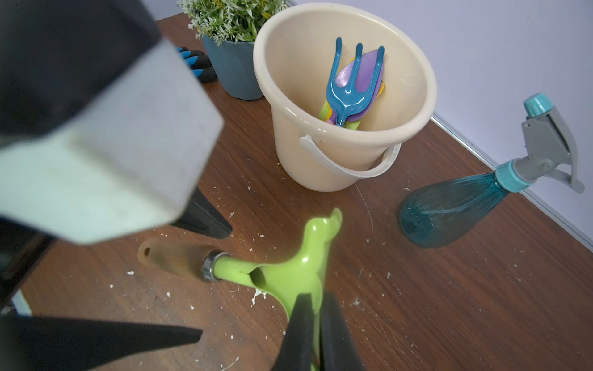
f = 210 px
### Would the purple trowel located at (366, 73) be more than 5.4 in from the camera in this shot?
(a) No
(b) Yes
b

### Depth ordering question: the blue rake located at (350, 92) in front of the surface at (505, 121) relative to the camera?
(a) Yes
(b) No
a

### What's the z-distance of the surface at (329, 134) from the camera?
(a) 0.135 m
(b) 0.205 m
b

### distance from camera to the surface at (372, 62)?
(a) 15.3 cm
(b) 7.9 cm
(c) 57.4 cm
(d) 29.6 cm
d

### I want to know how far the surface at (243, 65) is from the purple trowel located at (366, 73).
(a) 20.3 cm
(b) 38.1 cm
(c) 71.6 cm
a

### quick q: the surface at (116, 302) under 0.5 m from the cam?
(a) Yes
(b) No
a

